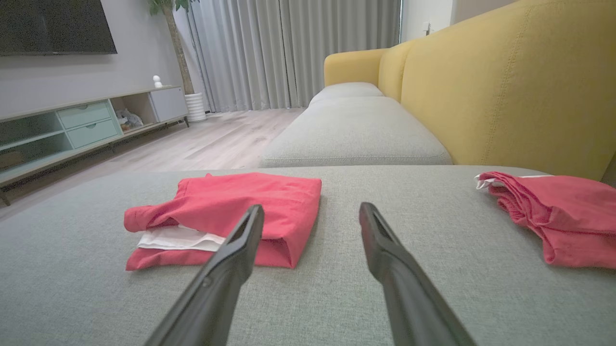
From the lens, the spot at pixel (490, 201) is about 1.0 feet away.
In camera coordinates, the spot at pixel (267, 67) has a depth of 11.2 feet.
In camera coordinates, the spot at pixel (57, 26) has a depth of 5.6 feet.
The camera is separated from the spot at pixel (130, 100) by 7.9 feet.
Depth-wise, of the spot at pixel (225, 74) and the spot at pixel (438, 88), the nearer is the spot at pixel (438, 88).
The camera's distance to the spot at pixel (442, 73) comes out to 2.5 feet.
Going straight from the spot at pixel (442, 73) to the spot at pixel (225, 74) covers 11.6 feet.
